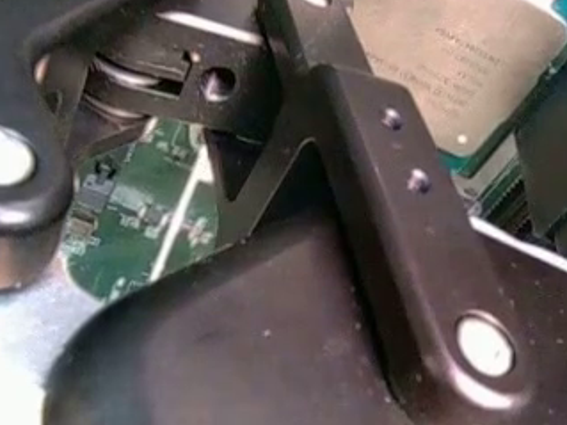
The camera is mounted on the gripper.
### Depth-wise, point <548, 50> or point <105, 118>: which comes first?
point <105, 118>

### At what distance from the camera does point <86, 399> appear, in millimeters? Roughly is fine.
55

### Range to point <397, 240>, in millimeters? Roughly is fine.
66

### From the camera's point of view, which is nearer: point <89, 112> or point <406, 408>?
point <406, 408>

